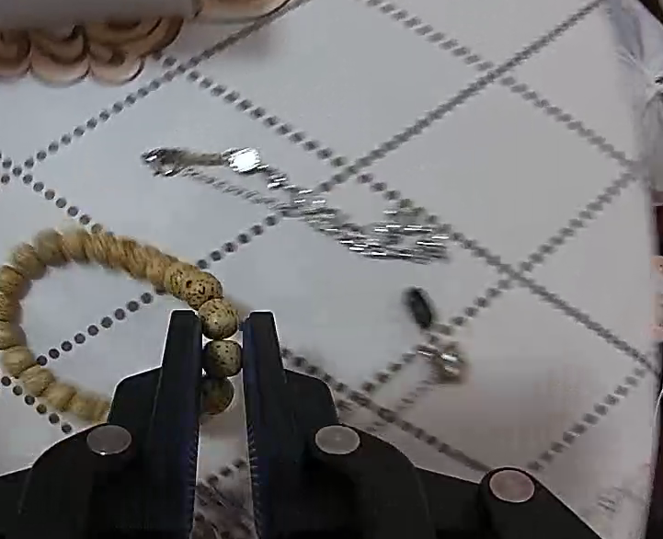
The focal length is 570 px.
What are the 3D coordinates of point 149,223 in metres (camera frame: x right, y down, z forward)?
(-0.054, -0.013, 0.162)

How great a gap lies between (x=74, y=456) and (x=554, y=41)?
19.7 cm

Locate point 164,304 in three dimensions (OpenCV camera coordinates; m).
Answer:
(-0.048, 0.011, 0.161)

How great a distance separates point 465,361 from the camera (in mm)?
171

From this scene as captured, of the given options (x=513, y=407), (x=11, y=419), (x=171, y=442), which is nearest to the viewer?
(x=171, y=442)

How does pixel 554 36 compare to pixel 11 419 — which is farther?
pixel 554 36

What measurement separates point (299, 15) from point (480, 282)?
0.343 ft

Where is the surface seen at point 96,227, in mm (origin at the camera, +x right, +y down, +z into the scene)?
(-70, -12, 160)

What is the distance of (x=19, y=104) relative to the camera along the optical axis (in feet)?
0.524

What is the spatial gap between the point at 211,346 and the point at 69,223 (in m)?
0.066

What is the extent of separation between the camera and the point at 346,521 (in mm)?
70

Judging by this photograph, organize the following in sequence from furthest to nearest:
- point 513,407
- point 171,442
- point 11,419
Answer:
point 513,407
point 11,419
point 171,442

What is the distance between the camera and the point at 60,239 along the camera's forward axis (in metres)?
0.157

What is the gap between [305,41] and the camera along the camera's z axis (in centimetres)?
17.4

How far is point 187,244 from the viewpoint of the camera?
163 millimetres

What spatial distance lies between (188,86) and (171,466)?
129 mm

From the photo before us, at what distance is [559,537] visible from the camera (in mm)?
61

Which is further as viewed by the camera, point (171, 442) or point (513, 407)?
point (513, 407)

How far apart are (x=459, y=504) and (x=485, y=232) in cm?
11.6

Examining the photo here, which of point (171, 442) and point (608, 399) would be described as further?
point (608, 399)

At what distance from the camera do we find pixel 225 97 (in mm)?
169

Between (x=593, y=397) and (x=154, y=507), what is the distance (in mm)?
156

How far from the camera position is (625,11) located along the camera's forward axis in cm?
53.8
